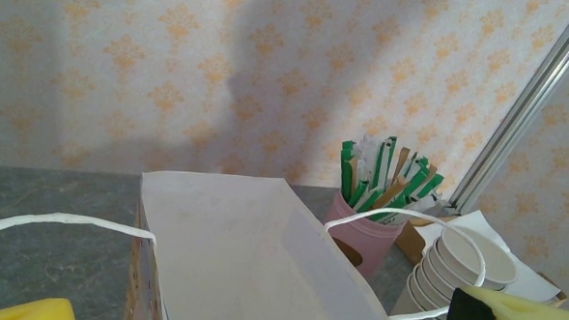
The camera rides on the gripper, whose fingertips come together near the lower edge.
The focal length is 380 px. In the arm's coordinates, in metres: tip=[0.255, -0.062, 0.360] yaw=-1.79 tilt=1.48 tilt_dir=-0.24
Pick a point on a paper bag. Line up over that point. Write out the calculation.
Paper bag: at (247, 298)
Where the gripper would land: below the image
Gap right in the image ≈ 0.052 m
Gap up in the image ≈ 0.187 m
Image right, in the arm's axes = (cos(yaw), sin(yaw)) = (cos(-1.79), sin(-1.79)) = (-0.217, -0.976)
Image up, in the arm's axes = (-sin(yaw), cos(yaw)) = (0.976, -0.217)
Move = gap right · image right + gap up · image up = 0.052 · (-0.217, -0.976) + 0.187 · (0.976, -0.217) = (0.171, -0.091) m
Target = tip + move = (0.255, -0.062) + (0.171, -0.091) = (0.426, -0.153) m
Length of the move = √(0.171² + (-0.091)²) = 0.194 m
Lined up before the move (within 0.02 m)? 0.194 ≥ 0.02, so no
